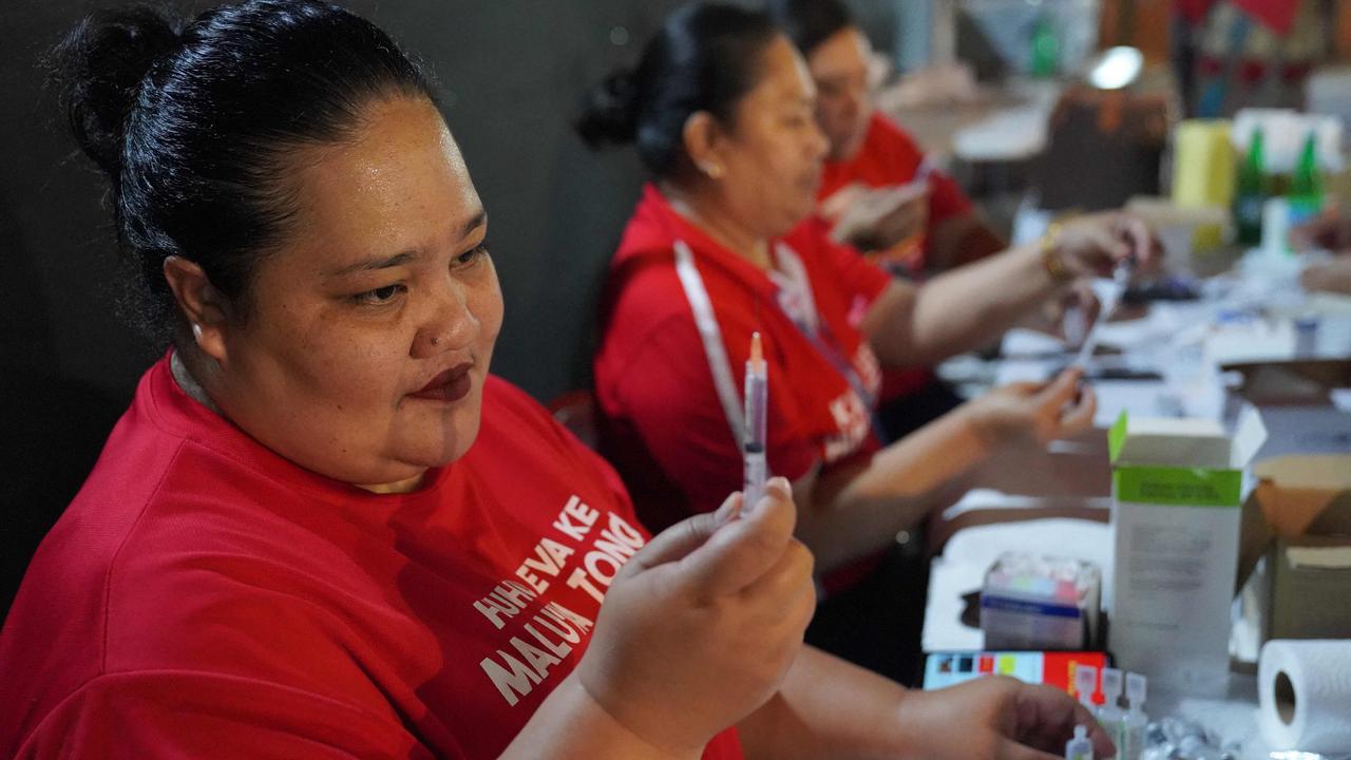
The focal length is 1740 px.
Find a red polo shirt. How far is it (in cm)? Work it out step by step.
Location: (681, 372)
Opposite edges: (606, 418), (889, 283)
Apparent size = sqrt((889 - 606)**2 + (418 - 283)**2) = 314 px
True size ~ 33.7 cm
Distance = focal length * true size / apparent size = 1740 * 33.7 / 314 = 186.7 cm
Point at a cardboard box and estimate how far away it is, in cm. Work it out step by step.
Location: (1176, 545)
Opposite edges: (1171, 688), (1183, 421)
Apparent size = sqrt((1183 - 1171)**2 + (688 - 421)**2) = 267 px
True size ~ 22.5 cm
Distance = focal length * true size / apparent size = 1740 * 22.5 / 267 = 146.6 cm
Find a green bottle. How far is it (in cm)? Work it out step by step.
Location: (1251, 192)
Opposite edges: (1245, 245), (1257, 128)
Apparent size = sqrt((1257 - 1245)**2 + (245 - 128)**2) = 118 px
True size ~ 20.0 cm
Distance = focal length * true size / apparent size = 1740 * 20.0 / 118 = 294.9 cm
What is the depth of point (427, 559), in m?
1.300
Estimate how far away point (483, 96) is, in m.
1.930
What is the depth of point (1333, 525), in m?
1.485
